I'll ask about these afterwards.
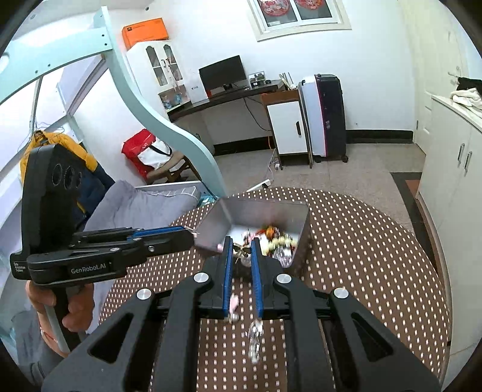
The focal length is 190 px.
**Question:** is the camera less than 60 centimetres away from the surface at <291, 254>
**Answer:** yes

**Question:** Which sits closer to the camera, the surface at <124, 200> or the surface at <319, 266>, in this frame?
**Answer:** the surface at <319, 266>

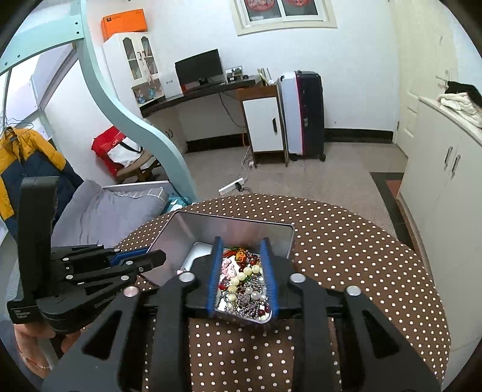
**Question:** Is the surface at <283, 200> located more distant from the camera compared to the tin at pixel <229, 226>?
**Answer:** yes

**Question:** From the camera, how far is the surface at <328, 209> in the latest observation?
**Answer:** around 25.1 centimetres

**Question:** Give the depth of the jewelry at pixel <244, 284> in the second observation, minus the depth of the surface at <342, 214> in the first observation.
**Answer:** -8.5 centimetres

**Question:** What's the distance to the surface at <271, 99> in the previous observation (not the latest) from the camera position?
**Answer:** around 129.1 centimetres

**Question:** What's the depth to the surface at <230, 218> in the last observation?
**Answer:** around 19.1 centimetres

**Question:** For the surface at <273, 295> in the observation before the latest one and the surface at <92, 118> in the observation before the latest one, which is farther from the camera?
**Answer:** the surface at <92, 118> in the observation before the latest one

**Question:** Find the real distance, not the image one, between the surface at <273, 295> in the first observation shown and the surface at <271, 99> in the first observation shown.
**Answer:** around 147.6 centimetres

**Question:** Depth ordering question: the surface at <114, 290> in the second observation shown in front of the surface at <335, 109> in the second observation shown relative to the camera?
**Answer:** yes

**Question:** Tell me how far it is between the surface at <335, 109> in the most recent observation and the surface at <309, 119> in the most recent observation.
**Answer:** around 64.9 centimetres

